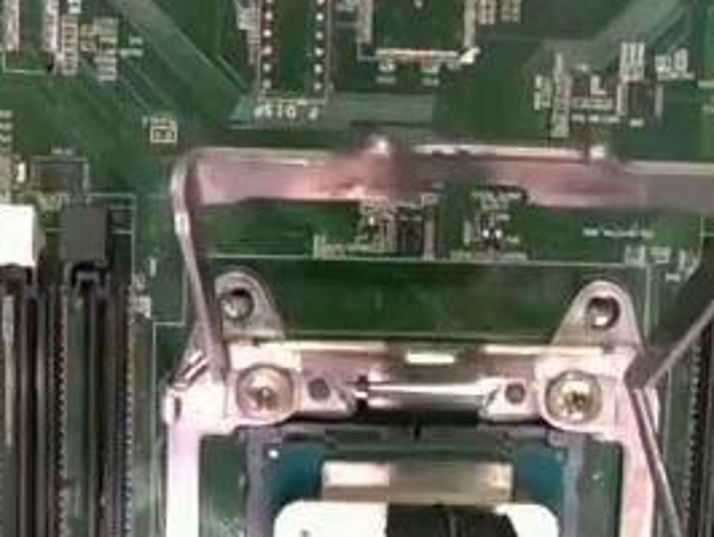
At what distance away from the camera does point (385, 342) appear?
164 millimetres

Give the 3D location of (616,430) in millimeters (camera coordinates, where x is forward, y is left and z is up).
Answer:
(169, -41, -25)

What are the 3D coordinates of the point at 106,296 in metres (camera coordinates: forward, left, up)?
(0.163, 0.038, -0.004)

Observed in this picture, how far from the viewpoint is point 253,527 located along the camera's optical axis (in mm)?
169

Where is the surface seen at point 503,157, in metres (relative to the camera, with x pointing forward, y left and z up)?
(0.160, -0.022, 0.017)

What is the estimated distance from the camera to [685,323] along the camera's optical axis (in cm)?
16.7

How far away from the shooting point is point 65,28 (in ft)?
0.52

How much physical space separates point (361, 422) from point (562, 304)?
0.118 ft

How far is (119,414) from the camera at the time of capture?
167 mm

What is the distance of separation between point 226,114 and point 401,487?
0.06 metres

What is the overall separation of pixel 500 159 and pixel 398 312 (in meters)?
0.03

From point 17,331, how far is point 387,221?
5.8cm

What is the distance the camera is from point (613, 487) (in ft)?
0.56

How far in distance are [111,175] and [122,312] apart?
0.068ft

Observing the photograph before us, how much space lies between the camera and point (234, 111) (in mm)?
160

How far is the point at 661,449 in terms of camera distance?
0.17 metres

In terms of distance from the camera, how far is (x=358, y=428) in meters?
0.17
